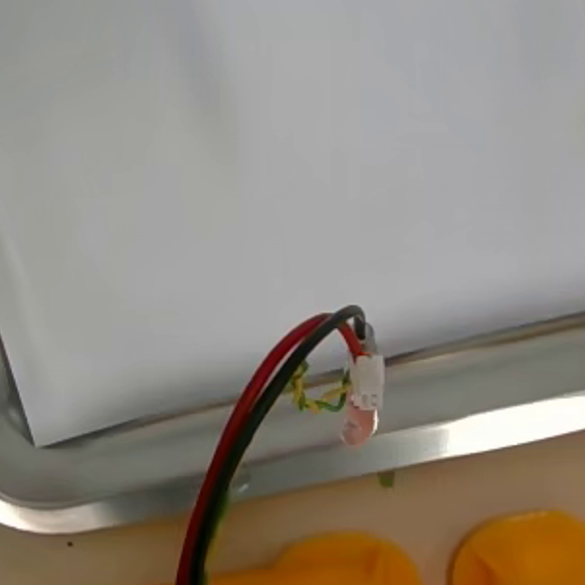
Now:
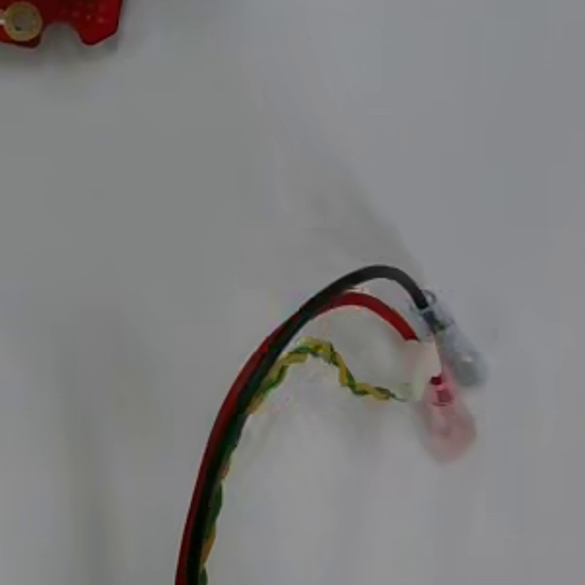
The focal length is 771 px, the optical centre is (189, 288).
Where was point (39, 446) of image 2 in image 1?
out of view
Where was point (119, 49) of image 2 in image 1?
out of view
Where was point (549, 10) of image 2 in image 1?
out of view
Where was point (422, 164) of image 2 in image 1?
out of view
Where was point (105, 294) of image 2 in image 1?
out of view
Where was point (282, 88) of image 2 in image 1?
out of view
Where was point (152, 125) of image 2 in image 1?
out of view
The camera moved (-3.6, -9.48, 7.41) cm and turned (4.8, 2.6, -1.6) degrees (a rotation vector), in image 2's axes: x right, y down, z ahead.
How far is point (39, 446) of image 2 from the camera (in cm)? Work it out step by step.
In image 1: out of view, so can't triangulate
Depth by eye: about 14.3 cm
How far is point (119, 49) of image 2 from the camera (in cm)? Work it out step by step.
In image 1: out of view, so can't triangulate
Depth by eye: about 12.8 cm
